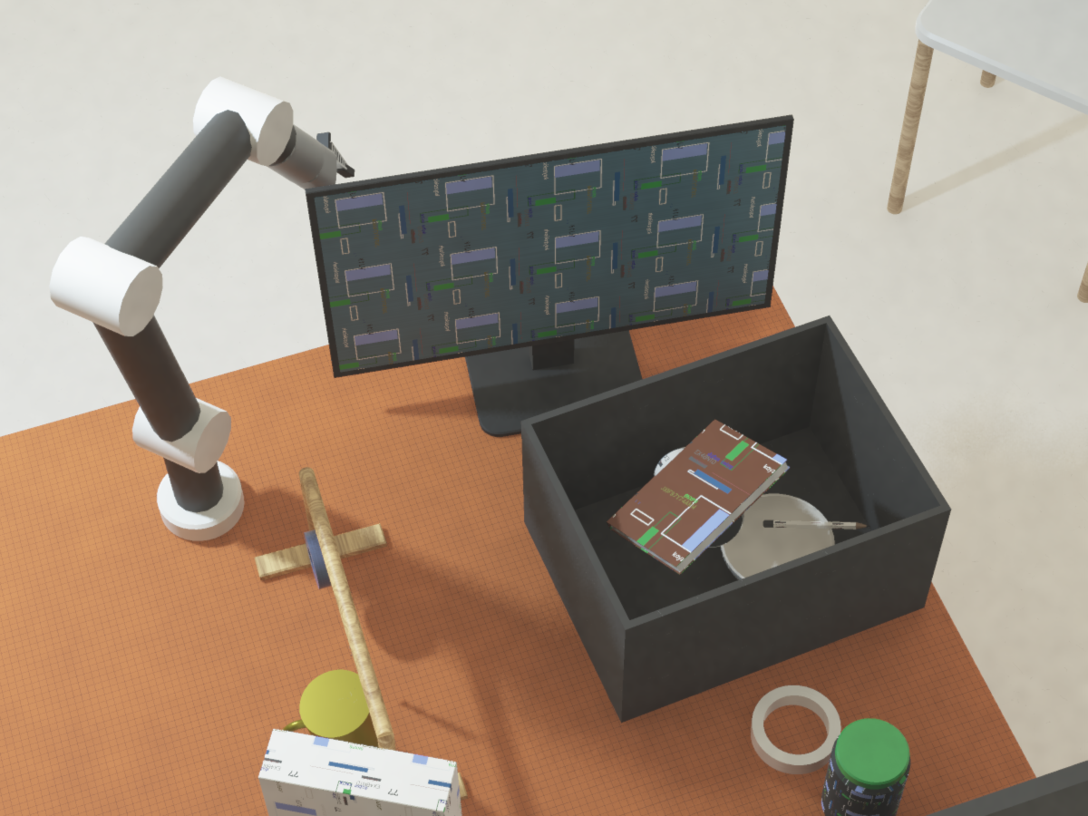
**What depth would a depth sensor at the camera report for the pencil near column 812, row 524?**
about 2.53 m

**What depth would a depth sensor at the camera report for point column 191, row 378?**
about 3.63 m

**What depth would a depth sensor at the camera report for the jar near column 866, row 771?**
about 2.25 m

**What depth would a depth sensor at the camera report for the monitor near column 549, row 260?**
about 2.54 m

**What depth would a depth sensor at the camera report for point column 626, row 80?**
about 4.03 m

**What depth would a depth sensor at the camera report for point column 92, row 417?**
about 2.70 m

